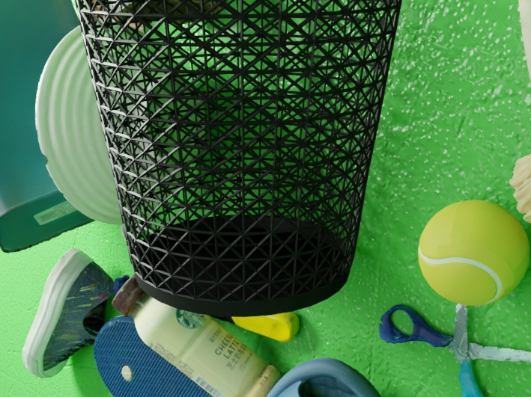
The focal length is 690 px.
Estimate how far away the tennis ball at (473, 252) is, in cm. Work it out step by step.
Edges: (417, 252), (530, 252)
True size parallel to the image plane ≈ 6.9 cm
Apparent size = 530 - 417 = 113 px
Distance from the camera = focal length * true size / apparent size = 690 * 6.9 / 113 = 42.1 cm
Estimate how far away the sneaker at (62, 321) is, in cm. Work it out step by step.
Edges: (84, 253), (41, 378)
True size parallel to the image plane ≈ 16.8 cm
Apparent size = sqrt((84 - 41)^2 + (378 - 253)^2) = 132 px
Distance from the camera = focal length * true size / apparent size = 690 * 16.8 / 132 = 87.8 cm
